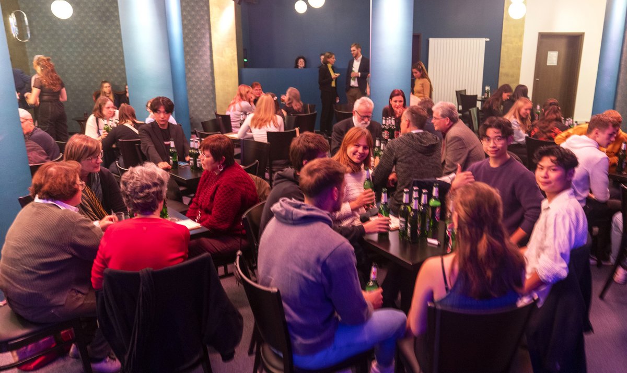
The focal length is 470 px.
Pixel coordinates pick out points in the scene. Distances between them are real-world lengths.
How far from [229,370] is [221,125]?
466 centimetres

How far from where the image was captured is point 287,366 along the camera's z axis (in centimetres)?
193

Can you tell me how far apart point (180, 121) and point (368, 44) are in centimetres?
544

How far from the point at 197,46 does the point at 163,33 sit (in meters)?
1.37

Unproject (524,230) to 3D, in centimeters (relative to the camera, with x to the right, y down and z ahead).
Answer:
(125, 26, 277)

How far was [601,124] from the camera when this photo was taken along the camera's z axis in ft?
12.3

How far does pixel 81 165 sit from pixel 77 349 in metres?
1.20

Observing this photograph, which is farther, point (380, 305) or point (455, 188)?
point (455, 188)

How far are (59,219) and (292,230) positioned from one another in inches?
48.1

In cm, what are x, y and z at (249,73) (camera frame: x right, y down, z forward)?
(-145, -256, 1055)

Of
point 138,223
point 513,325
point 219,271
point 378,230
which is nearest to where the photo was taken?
point 513,325

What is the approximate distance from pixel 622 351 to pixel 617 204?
1.49 meters

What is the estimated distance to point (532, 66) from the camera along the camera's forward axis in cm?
1160

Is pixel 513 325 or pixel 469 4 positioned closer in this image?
pixel 513 325

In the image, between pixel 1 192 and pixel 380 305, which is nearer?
pixel 380 305

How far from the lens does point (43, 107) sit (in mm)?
7539

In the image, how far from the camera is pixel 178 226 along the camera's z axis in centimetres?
228

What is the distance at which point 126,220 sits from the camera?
87.4 inches

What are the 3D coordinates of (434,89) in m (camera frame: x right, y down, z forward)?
(3.07, -2.45, 11.77)

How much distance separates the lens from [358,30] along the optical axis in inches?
450

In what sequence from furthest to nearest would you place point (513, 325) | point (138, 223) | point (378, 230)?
1. point (378, 230)
2. point (138, 223)
3. point (513, 325)

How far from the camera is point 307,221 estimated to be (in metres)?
1.92

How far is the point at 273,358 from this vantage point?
2.09m
